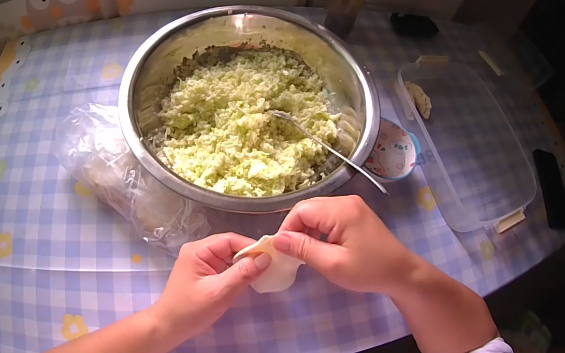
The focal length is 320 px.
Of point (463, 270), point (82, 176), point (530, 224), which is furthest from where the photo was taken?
point (530, 224)

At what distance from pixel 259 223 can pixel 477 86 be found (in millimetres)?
509

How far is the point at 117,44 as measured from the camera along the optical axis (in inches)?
17.76

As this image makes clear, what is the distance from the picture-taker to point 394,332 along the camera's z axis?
1.080 ft

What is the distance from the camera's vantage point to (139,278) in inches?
12.31

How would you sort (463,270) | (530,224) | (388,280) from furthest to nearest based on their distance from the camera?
1. (530,224)
2. (463,270)
3. (388,280)

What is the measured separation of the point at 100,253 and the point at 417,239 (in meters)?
0.388

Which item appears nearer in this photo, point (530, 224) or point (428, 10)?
point (530, 224)

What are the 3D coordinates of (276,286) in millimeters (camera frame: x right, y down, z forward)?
(-5, 108, 299)

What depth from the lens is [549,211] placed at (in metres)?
0.451

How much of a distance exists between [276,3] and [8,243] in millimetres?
598

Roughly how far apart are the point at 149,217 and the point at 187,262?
0.083 m

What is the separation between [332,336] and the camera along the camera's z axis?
0.320 meters

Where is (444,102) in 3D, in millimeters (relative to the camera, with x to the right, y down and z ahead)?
(290, -124, 502)

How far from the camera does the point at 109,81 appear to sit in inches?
16.23

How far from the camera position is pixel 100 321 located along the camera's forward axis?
281mm

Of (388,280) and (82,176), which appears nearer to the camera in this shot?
(388,280)

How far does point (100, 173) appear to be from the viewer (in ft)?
1.014

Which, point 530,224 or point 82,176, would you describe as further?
point 530,224

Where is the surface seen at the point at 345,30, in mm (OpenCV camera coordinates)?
(115, -256, 516)

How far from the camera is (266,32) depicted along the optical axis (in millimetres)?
438

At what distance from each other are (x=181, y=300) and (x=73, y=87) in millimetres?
370

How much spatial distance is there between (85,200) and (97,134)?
0.275 ft
